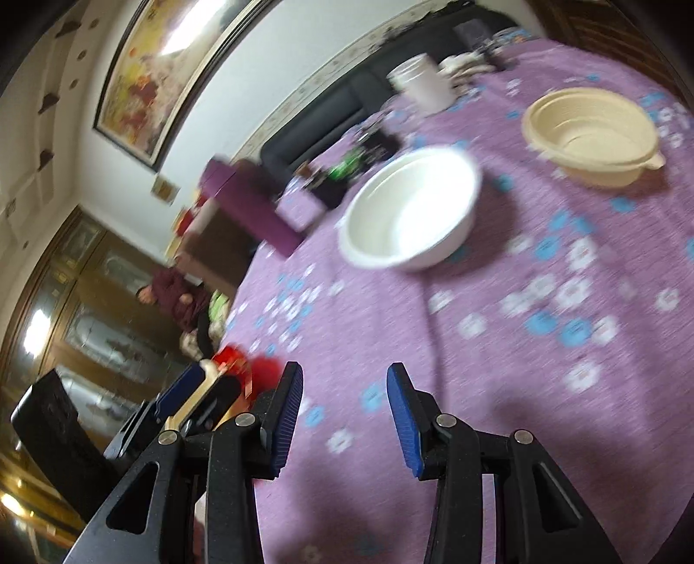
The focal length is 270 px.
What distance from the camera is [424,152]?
0.805 feet

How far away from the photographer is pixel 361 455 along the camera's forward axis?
0.627 ft

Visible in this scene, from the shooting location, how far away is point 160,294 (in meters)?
1.905

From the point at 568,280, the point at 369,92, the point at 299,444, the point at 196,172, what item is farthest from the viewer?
the point at 196,172

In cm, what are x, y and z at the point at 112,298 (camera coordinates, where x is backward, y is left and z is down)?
(-226.3, 269.7, -1.2)

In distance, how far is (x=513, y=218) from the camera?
194mm

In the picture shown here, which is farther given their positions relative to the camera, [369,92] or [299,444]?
[369,92]

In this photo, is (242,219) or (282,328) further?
(242,219)

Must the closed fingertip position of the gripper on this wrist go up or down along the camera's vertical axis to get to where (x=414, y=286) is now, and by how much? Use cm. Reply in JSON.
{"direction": "up", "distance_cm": 4.9}

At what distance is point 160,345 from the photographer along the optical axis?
8.604ft

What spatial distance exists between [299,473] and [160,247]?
3533mm

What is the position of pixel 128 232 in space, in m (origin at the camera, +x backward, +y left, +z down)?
(-2.521, 2.758, -0.866)

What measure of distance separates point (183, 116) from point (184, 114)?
1.9cm

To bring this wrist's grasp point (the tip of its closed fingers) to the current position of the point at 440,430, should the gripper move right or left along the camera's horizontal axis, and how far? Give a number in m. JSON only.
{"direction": "right", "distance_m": 0.030}

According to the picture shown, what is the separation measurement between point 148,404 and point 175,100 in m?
2.218

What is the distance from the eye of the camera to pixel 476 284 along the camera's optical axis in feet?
0.652

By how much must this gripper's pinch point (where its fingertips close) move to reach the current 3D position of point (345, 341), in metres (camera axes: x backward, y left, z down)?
(-0.146, -0.002, 0.007)

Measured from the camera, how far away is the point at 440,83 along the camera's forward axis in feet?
1.088

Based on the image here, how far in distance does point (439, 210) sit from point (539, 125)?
0.498ft

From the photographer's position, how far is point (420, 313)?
0.224 meters

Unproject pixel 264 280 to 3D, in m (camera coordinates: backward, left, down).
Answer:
(-0.500, 0.151, -0.037)

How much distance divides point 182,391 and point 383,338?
0.591ft

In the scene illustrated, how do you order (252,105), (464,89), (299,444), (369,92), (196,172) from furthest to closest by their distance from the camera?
(196,172), (252,105), (369,92), (464,89), (299,444)

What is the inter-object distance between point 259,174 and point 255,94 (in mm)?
624

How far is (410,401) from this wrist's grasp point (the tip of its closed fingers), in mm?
48

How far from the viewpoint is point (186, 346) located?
95.64 inches

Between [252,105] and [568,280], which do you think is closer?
[568,280]
